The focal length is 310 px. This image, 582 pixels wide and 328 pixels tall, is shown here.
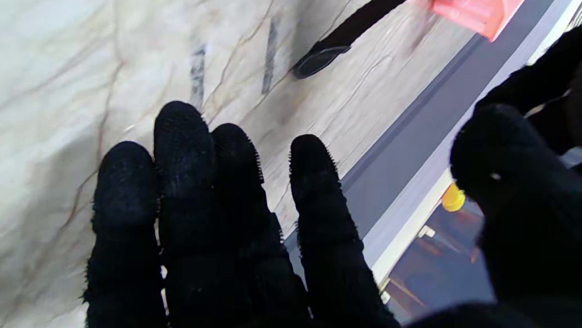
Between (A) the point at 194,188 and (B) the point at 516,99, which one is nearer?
(A) the point at 194,188

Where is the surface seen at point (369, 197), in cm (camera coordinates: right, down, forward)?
(12.1, 5.3, 49.3)

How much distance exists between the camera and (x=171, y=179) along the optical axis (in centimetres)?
9.1

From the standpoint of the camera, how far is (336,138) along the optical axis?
378mm

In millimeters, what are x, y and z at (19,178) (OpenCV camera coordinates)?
(-103, 5, 109)

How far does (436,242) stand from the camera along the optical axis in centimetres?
43.7

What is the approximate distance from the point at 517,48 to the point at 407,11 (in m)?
0.492

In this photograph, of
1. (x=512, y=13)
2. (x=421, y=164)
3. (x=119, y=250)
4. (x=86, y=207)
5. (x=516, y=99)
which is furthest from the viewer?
(x=421, y=164)

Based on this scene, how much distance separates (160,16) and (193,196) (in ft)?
0.251

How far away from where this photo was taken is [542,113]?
168 mm

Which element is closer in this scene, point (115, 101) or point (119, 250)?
point (119, 250)

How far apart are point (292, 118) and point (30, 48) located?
0.611 ft

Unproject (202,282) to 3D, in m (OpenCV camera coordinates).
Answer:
(-0.024, 0.032, 0.083)

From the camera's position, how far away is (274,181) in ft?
0.991

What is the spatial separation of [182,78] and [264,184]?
0.160 meters

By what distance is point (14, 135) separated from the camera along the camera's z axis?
0.327ft

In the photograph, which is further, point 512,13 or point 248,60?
point 512,13

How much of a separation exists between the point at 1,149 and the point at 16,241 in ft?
0.155

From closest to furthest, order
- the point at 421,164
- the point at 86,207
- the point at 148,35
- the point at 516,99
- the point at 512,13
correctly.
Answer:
the point at 148,35 < the point at 86,207 < the point at 516,99 < the point at 512,13 < the point at 421,164

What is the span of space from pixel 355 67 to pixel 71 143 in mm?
250

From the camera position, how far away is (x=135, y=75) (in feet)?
0.404

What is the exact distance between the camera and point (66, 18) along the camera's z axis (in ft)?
0.304

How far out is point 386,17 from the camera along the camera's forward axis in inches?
11.45
